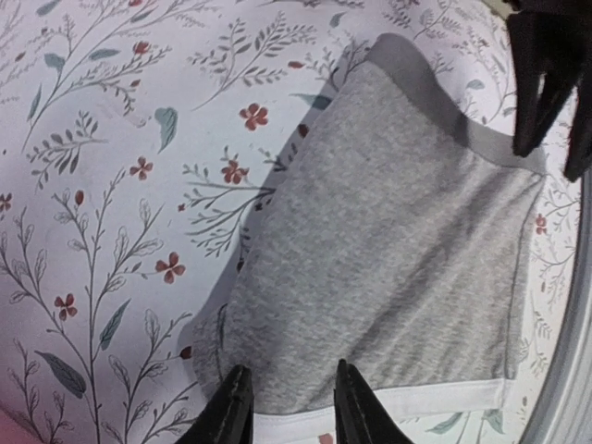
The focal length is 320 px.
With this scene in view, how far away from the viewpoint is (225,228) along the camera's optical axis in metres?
0.153

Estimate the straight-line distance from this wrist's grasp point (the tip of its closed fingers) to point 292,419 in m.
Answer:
0.051

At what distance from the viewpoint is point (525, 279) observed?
0.180 m

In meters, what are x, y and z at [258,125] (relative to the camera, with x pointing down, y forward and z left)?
(-0.051, 0.169, 0.019)

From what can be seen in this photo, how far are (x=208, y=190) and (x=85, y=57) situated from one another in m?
0.132

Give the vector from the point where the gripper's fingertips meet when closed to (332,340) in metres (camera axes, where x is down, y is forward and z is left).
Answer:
(0.004, 0.042, -0.018)

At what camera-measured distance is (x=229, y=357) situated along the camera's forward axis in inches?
4.92

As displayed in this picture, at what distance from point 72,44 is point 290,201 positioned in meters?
0.191

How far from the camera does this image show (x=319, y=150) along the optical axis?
153 millimetres

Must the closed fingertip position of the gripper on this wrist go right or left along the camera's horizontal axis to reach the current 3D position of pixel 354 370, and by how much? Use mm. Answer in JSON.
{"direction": "right", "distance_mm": 18}

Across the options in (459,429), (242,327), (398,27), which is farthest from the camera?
(398,27)

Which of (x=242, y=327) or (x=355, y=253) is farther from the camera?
(x=355, y=253)

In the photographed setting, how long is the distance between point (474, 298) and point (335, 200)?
108 millimetres

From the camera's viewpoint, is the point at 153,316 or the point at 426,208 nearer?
the point at 153,316

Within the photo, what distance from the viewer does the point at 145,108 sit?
159 mm

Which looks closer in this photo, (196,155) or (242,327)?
(242,327)

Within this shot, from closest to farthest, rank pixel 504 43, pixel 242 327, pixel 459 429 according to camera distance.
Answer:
pixel 242 327, pixel 459 429, pixel 504 43

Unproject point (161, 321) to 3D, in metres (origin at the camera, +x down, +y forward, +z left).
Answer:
(0.050, 0.137, 0.063)

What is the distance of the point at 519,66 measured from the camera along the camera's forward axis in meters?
0.125

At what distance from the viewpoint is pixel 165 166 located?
154 mm

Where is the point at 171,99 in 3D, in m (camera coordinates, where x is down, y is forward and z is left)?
(-0.068, 0.163, 0.070)

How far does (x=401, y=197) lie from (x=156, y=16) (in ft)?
0.664

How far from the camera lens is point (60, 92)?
15.1 centimetres

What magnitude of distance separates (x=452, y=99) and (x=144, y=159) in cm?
21.3

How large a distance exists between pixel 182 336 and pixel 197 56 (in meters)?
0.161

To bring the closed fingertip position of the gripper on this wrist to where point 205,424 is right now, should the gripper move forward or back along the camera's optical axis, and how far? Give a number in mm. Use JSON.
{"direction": "back", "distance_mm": 34}

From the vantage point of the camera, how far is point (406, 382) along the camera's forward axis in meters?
0.142
